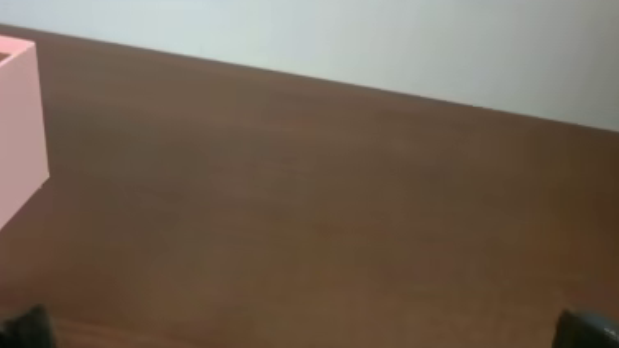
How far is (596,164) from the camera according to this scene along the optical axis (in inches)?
21.87

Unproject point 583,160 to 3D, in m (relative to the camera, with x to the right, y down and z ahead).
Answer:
(0.291, -0.015, 0.561)

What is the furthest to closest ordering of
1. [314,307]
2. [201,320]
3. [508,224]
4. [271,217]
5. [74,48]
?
1. [74,48]
2. [508,224]
3. [271,217]
4. [314,307]
5. [201,320]

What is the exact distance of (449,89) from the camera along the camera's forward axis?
622mm

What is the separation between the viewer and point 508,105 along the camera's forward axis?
631 mm

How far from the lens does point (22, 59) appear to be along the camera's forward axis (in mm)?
319

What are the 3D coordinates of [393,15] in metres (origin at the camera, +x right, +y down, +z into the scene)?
(0.093, -0.175, 0.577)

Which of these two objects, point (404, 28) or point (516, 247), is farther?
point (404, 28)

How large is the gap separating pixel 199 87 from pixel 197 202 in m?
0.194

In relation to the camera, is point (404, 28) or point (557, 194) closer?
point (557, 194)

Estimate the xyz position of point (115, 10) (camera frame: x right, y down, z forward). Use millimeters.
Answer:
(-218, -184, 588)

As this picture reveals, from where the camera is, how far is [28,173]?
0.357 metres

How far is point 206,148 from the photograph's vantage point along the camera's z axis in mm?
456

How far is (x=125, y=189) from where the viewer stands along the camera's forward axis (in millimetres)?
391

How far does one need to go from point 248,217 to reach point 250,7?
0.287m

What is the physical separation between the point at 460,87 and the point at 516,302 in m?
0.321

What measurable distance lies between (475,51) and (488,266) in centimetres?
29.6

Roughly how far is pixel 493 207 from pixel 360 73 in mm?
238

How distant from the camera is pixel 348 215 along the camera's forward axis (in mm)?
412

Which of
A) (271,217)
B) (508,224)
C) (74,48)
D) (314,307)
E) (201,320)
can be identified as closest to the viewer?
(201,320)

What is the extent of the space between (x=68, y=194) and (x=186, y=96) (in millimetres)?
182

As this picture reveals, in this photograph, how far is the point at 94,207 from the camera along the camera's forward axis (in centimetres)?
37.0

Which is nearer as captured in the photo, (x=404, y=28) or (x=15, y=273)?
(x=15, y=273)
